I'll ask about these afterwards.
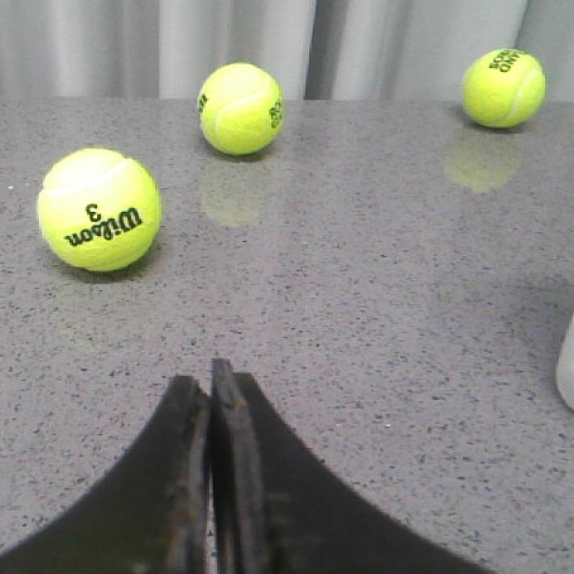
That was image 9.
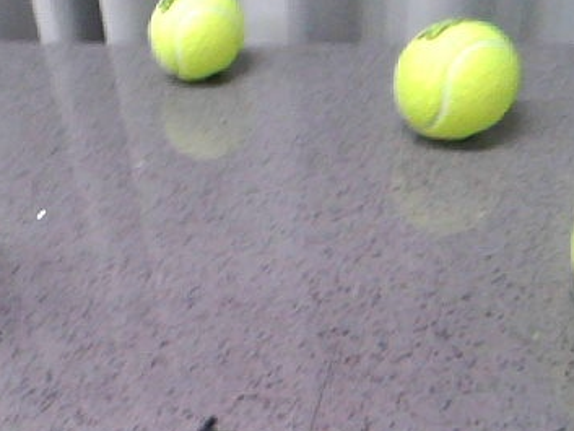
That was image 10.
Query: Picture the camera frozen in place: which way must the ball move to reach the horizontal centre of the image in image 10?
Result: left
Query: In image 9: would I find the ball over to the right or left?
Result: left
